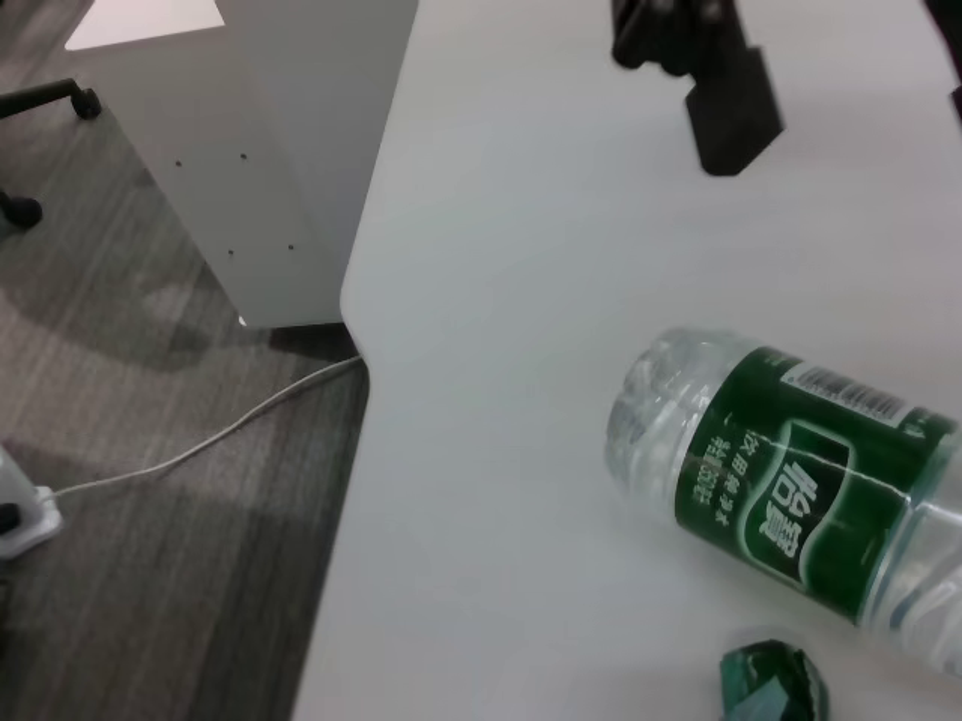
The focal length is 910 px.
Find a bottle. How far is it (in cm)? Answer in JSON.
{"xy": [822, 479], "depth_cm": 22.1}
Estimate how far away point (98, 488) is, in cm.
118.0
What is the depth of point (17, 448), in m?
1.249
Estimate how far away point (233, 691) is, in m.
0.962
